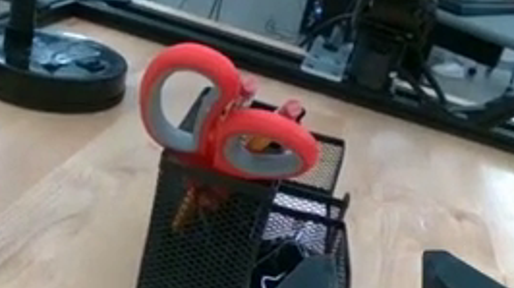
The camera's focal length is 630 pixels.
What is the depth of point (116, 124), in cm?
52.3
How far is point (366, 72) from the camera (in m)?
0.753
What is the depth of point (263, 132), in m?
0.232
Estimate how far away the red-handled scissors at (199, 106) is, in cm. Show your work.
Physical size ≈ 6.6 cm
Edges: (151, 63), (279, 179)
Size in the image = sqrt((279 - 151)^2 + (179 - 63)^2) = 173 px
Depth = focal length * physical size / size in the image = 630 * 6.6 / 173 = 24.0 cm
